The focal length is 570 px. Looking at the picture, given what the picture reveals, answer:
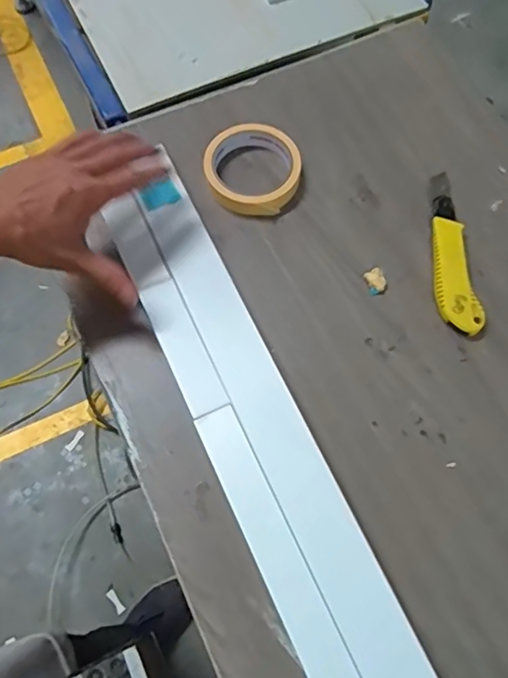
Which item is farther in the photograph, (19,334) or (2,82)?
(2,82)

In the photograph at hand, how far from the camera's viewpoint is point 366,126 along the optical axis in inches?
23.91

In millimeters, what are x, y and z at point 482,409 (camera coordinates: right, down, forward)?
(200, 61, 494)

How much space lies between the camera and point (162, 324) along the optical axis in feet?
1.65

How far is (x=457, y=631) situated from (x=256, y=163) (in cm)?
46.7

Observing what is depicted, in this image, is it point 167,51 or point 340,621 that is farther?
point 167,51

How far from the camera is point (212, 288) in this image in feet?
1.71

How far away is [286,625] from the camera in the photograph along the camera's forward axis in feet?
1.39

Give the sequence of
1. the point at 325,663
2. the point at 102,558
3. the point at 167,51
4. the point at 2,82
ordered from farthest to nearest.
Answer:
the point at 2,82 → the point at 102,558 → the point at 167,51 → the point at 325,663

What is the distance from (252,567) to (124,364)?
8.19 inches

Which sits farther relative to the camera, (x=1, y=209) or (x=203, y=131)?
(x=203, y=131)

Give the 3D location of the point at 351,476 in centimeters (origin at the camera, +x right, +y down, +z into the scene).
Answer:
(8.1, 11.4, 46.8)

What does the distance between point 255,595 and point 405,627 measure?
0.373ft

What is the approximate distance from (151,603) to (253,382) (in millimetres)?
936

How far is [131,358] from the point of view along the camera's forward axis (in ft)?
1.70

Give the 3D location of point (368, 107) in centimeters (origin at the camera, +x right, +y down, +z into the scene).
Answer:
(12.3, -24.9, 61.7)

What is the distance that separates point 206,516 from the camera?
0.46 meters

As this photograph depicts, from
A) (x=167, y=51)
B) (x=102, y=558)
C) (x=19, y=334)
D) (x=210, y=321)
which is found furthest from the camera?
(x=19, y=334)

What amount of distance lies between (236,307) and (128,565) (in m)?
0.99

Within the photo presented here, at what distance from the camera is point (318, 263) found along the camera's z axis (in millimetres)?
550

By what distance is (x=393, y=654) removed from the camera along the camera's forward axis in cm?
40.2

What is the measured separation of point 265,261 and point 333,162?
13.9 cm

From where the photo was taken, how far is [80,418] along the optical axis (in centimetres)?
142.0
